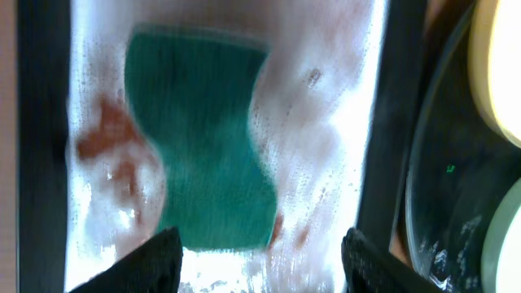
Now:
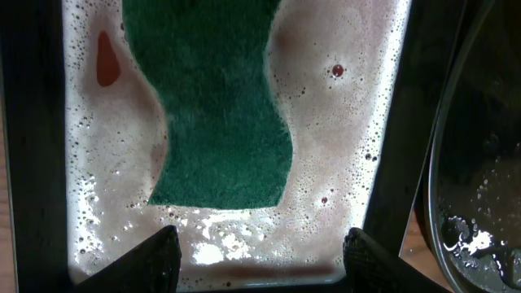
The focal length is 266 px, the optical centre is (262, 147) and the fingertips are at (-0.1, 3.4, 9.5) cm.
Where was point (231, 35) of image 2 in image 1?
[218, 97]
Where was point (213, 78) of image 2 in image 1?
[203, 135]
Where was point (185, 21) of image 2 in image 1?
[178, 86]
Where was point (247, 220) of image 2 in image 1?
[238, 263]
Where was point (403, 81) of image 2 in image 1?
[378, 124]
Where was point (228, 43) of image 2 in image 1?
[216, 104]
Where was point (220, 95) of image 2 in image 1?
[210, 150]
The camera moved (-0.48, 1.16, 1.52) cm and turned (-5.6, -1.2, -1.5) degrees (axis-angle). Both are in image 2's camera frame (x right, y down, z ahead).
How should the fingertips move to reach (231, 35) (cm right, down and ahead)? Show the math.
Same point in image 1: (218, 97)
Lens distortion: small
Corrected for the turn = (218, 97) rotated by (5.6, 1.2, 1.5) degrees = (224, 69)
Shift in y = 69 - 35 = 34 px
Pixels from centre = 69 - 147 = -78 px
Depth = (focal length * move down - pixels from centre * move ahead) / shift = (266 * 1.16 - (-78) * 1.52) / 34 = (308.56 - (-118.56)) / 34 = 427.12 / 34 = 12.6 cm
Right of the camera = (x - centre x) * depth / focal length = (231 - 262) * 12.6 / 266 = -1.5 cm
Down from the camera = (y - centre y) * depth / focal length = (35 - 147) * 12.6 / 266 = -5.3 cm
From the fingertips = (right, down, depth) - fingertips = (-1.5, -5.3, 12.6) - (-0.1, 3.4, 9.5) = (-1.4, -8.7, 3.1) cm
If I closed now, would that point be between the fingertips? no
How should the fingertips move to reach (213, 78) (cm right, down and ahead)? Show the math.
Same point in image 1: (203, 135)
Lens distortion: small
Corrected for the turn = (203, 135) rotated by (5.6, 1.2, 1.5) degrees = (209, 107)
Shift in y = 107 - 78 = 29 px
Pixels from centre = 107 - 147 = -40 px
Depth = (focal length * move down - pixels from centre * move ahead) / shift = (266 * 1.16 - (-40) * 1.52) / 29 = (308.56 - (-60.8)) / 29 = 369.36 / 29 = 12.7 cm
Right of the camera = (x - centre x) * depth / focal length = (213 - 262) * 12.7 / 266 = -2.3 cm
Down from the camera = (y - centre y) * depth / focal length = (78 - 147) * 12.7 / 266 = -3.3 cm
From the fingertips = (right, down, depth) - fingertips = (-2.3, -3.3, 12.7) - (-0.1, 3.4, 9.5) = (-2.2, -6.7, 3.2) cm
If I closed now, would that point be between the fingertips? no
